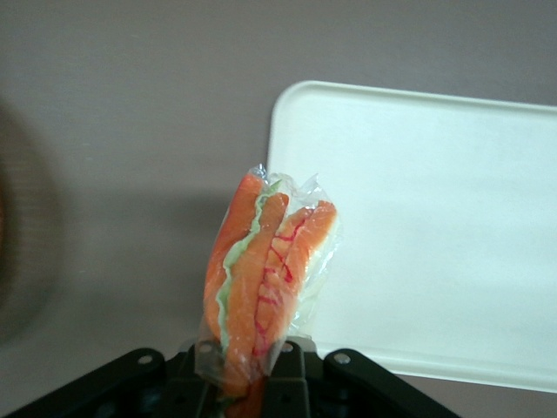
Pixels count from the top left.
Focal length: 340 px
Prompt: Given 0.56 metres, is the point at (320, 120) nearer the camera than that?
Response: Yes.

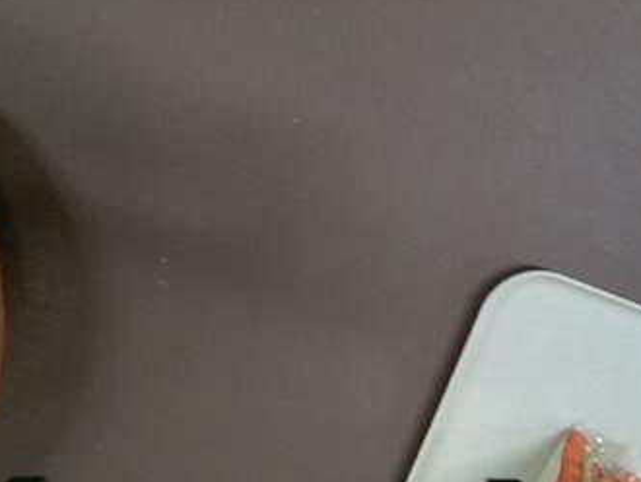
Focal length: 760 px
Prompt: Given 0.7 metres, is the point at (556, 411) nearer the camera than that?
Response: Yes.

